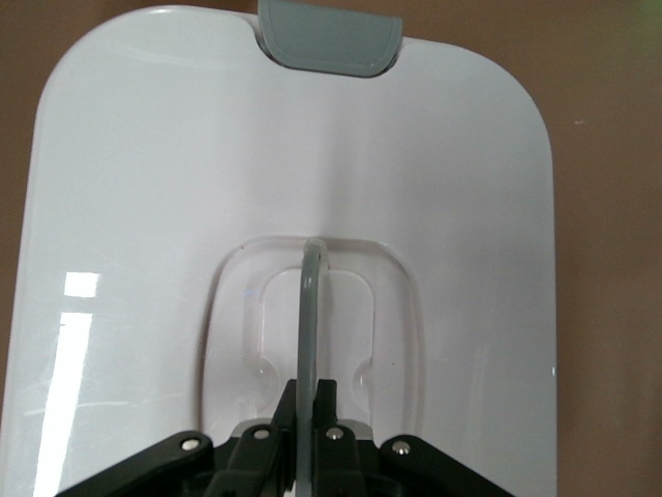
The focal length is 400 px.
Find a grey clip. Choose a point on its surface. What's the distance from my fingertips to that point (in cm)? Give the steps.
Where the fingertips would meet: at (309, 404), depth ≈ 16.4 cm
Grey clip: at (306, 36), depth ≈ 20.0 cm
Forward = object depth − fingertip depth = 20.0 − 16.4 = 3.6 cm
Right of the fingertips ≈ -0.4 cm
Down from the fingertips ≈ -17.1 cm
Distance = √(forward² + right² + down²) = √(3.6² + (-0.4)² + (-17.1)²) = 17.5 cm
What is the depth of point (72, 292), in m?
0.17
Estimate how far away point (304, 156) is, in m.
0.20
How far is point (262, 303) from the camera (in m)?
0.19
